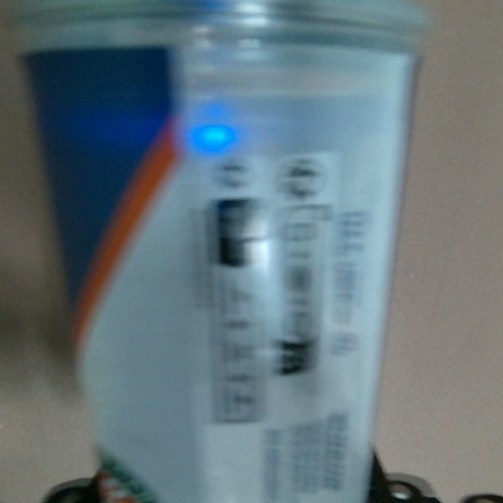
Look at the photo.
Input: Is the can @ x=239, y=292 less than 200 mm away from the gripper tips or not?
Output: yes
